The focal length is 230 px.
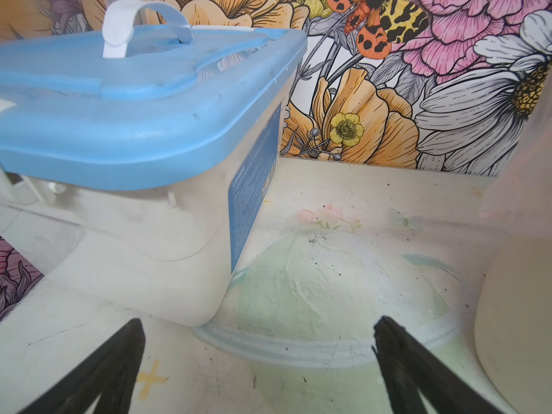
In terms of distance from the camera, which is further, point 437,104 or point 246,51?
point 437,104

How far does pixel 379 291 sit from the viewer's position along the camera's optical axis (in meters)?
0.24

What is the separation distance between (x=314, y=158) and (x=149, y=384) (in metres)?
0.40

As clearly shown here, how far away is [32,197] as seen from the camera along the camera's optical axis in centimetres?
9.7

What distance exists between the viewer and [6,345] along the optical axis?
0.609 ft

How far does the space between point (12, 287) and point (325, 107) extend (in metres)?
0.46

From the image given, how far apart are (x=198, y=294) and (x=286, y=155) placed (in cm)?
34.3

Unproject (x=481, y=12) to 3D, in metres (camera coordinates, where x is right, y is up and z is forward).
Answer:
(0.268, 0.238, 0.317)

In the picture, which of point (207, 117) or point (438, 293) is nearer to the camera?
point (207, 117)

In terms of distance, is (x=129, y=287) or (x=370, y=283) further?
(x=370, y=283)

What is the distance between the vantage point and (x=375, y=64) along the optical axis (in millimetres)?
363

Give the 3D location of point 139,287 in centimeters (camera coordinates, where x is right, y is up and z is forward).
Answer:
(-10.5, -5.8, 17.6)

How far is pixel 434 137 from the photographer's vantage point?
0.41m

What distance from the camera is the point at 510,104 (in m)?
0.37

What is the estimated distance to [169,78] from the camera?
0.11 m

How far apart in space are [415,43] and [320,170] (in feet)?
0.70

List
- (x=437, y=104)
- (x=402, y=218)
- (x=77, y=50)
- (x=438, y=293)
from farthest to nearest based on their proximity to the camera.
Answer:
1. (x=437, y=104)
2. (x=402, y=218)
3. (x=438, y=293)
4. (x=77, y=50)

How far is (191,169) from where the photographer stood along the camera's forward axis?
8.8 cm

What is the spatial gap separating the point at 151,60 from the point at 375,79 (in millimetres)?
344

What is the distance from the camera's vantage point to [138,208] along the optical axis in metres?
0.11

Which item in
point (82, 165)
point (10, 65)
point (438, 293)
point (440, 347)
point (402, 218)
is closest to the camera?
point (82, 165)

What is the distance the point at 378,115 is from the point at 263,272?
0.32m

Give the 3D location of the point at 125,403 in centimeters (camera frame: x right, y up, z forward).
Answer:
(-5.2, -6.3, 8.0)
